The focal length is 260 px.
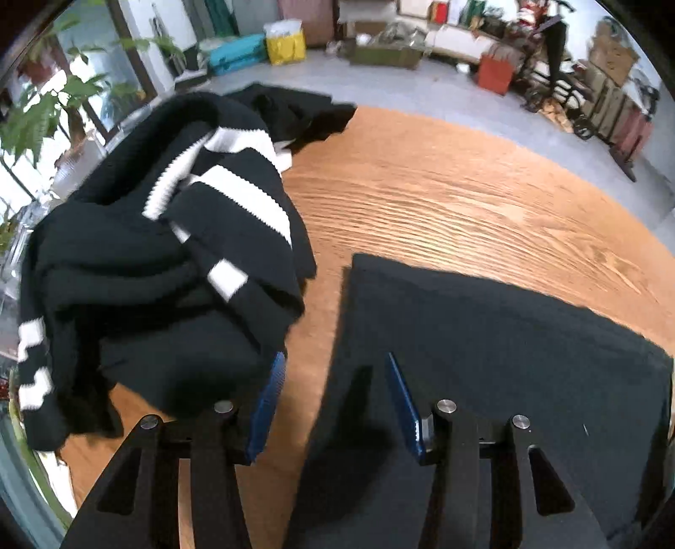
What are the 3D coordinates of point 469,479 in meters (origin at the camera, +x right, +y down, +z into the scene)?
(0.032, 0.045, 0.042)

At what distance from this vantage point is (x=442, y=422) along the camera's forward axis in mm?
67

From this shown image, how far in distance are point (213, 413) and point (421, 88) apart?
161.2 cm

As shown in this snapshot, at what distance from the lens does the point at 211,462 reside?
0.048m

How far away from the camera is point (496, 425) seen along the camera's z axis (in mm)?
64

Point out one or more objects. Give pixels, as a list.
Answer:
- wooden table [443, 190]

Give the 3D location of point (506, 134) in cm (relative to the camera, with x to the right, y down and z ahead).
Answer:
(83.7, -74.8, 88.5)

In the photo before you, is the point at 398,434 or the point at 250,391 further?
the point at 398,434

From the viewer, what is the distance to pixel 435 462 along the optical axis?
6.0 centimetres

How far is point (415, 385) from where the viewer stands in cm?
8.5

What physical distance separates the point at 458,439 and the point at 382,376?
8.1 cm

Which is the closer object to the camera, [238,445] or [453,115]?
[238,445]

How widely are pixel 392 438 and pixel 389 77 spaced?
1699 millimetres

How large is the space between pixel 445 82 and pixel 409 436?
5.949 ft

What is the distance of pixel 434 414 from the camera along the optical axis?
7.0 centimetres

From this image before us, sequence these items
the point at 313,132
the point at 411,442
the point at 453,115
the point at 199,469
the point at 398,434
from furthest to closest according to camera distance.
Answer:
the point at 453,115 → the point at 313,132 → the point at 398,434 → the point at 411,442 → the point at 199,469

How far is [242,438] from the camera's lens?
0.063m

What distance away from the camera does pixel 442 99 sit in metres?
1.004
